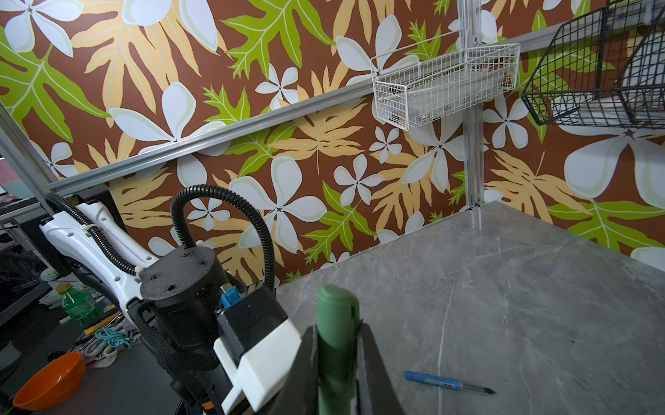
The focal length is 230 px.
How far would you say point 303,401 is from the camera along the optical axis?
60 mm

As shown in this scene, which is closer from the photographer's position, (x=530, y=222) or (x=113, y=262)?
(x=113, y=262)

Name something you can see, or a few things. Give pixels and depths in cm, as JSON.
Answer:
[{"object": "dark green cap", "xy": [336, 323], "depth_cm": 8.3}, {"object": "blue pen", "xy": [448, 383], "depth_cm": 34.5}]

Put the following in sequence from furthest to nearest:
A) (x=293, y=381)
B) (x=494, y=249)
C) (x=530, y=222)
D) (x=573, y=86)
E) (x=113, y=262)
(x=530, y=222) → (x=494, y=249) → (x=573, y=86) → (x=113, y=262) → (x=293, y=381)

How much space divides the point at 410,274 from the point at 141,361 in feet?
2.23

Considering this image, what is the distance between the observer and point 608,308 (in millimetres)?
375

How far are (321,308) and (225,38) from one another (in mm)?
590

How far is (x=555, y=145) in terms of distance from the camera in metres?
0.51

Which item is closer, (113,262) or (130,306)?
(130,306)

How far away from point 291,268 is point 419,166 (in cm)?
48.6

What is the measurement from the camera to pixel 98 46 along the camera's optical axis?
0.45m

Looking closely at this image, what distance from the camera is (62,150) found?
488 millimetres

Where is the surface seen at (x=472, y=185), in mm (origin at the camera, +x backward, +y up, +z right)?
(-744, 64, 449)

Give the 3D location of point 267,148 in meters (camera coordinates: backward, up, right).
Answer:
(-0.582, 0.136, -0.162)

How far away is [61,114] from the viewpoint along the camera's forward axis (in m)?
0.47

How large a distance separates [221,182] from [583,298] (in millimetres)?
758

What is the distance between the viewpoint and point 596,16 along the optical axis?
36.3 cm

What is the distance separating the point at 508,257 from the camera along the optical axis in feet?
1.71
